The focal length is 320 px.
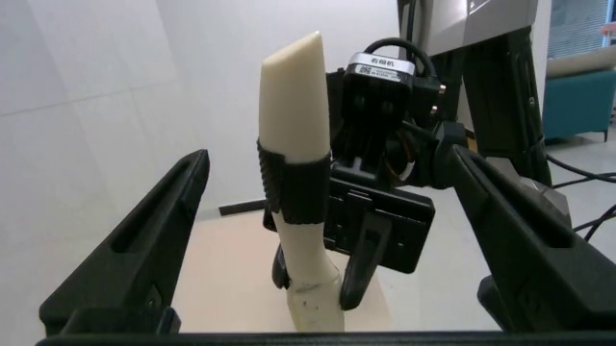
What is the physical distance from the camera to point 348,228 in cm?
21.1

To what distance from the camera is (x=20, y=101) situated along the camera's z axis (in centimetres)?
57.8

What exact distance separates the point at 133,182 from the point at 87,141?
195 millimetres

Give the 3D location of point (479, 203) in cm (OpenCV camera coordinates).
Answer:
(5.6, 0.9, 10.1)

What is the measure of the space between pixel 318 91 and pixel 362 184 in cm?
12.9

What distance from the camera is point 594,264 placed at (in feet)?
0.23

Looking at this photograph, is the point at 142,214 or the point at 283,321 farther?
the point at 283,321

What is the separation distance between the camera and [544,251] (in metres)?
0.07

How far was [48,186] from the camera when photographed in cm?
61.9

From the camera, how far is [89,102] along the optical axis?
762 mm

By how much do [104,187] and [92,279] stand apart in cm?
85.0

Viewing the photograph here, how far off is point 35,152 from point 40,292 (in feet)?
0.87

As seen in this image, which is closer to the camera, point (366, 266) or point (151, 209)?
point (151, 209)

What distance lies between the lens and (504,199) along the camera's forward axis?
0.308 feet

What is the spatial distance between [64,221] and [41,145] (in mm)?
163

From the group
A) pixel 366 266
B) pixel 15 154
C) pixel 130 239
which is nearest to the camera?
pixel 130 239

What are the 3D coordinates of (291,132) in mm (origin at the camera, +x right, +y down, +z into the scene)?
(-5, -14, 98)

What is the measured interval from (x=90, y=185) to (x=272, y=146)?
81.1cm

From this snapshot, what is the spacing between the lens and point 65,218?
661mm

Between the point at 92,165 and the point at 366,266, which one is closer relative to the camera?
the point at 366,266

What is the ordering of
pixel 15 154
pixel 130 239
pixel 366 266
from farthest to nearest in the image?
pixel 15 154 > pixel 366 266 > pixel 130 239

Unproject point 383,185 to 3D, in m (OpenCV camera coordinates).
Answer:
(0.053, 0.006, 0.218)

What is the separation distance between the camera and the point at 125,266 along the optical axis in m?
0.07
